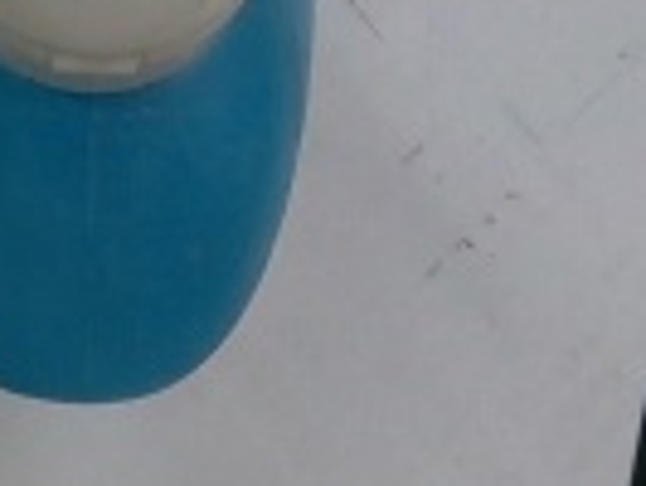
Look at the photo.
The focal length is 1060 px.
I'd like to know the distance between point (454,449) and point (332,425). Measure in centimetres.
3.4 cm

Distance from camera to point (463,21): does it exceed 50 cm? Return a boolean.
false

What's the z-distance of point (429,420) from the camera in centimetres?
29.6 cm

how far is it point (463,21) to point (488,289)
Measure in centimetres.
7.2 cm

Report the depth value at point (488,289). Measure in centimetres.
30.3 cm

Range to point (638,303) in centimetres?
31.3 cm

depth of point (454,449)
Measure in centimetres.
29.7 cm

